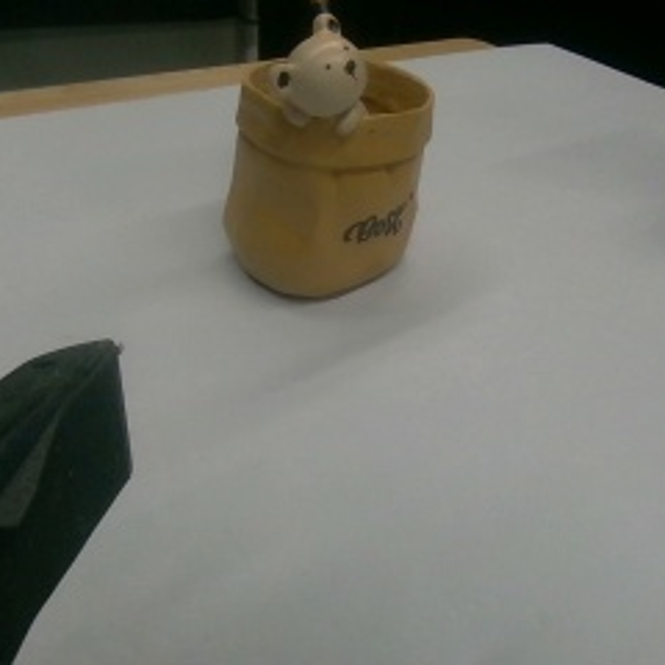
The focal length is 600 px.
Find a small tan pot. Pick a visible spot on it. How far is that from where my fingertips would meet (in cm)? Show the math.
Where the fingertips would meet: at (412, 373), depth ≈ 11.4 cm
Small tan pot: at (322, 203), depth ≈ 22.4 cm
Forward = object depth - fingertip depth = 22.4 - 11.4 = 11.0 cm
Right of the fingertips ≈ -2.4 cm
Down from the fingertips ≈ -5.6 cm
Straight-line distance = sqrt(forward^2 + right^2 + down^2) = sqrt(11.0^2 + (-2.4)^2 + (-5.6)^2) = 12.6 cm
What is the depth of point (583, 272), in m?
0.295
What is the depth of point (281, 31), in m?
1.821
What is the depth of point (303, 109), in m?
0.199
